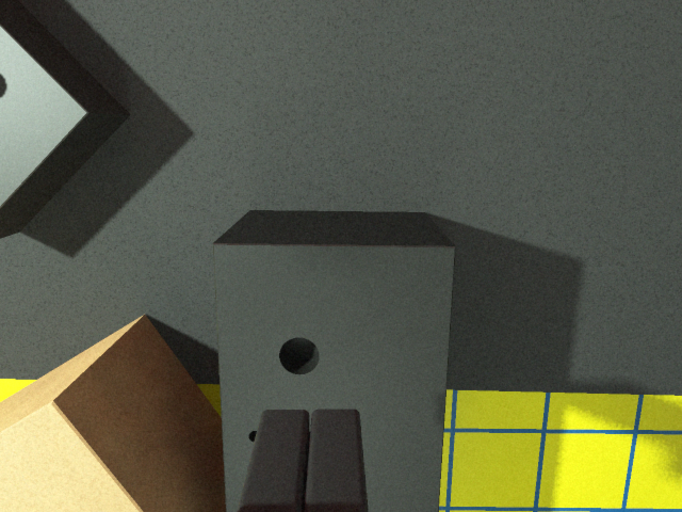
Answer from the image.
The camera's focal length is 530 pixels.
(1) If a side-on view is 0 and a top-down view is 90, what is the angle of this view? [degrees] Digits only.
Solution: 76
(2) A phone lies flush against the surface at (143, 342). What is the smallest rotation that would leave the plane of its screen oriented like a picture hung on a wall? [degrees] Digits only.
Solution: 0
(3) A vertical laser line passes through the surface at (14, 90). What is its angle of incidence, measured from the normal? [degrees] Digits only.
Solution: 0
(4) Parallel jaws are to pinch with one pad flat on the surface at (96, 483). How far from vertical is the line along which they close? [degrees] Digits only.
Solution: 0
